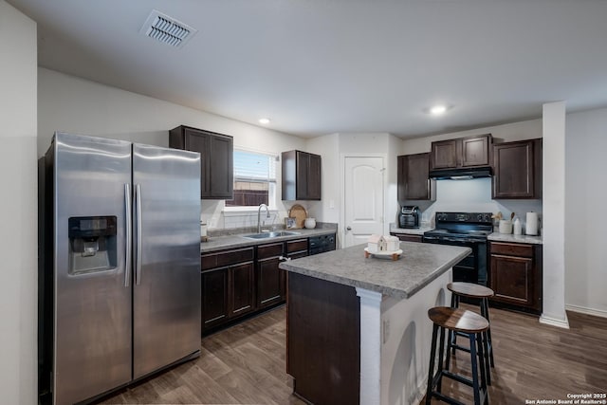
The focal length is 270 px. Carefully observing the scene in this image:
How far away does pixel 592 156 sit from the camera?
3.38 m

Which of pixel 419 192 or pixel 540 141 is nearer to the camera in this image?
pixel 540 141

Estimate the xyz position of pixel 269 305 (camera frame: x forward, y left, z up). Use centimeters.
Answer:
(338, 42, -130)

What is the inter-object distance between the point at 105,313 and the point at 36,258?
55 centimetres

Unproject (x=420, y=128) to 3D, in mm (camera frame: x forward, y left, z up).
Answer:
(4285, -1869, 1180)

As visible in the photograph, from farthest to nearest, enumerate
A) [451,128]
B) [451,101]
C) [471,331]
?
[451,128] > [451,101] > [471,331]

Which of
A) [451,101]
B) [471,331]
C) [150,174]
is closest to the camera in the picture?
[471,331]

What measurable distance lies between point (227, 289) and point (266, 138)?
92.6 inches

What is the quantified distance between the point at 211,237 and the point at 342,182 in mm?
2273

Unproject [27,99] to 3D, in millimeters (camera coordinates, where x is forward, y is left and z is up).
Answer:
(1672, 1721, 644)

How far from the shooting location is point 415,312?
6.21ft

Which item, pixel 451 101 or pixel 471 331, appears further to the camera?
pixel 451 101

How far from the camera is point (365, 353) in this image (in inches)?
59.8

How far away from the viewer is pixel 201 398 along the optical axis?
1.90m

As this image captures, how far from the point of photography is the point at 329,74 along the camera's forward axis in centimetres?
244

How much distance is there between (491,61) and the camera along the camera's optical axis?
86.7 inches

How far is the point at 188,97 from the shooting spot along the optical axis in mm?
2955

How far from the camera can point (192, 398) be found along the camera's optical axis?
6.25ft

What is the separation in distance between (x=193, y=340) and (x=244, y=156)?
96.4 inches

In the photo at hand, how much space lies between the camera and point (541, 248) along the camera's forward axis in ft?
10.5

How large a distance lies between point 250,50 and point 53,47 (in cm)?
148

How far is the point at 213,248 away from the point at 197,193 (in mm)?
658

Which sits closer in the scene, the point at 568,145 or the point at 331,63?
the point at 331,63
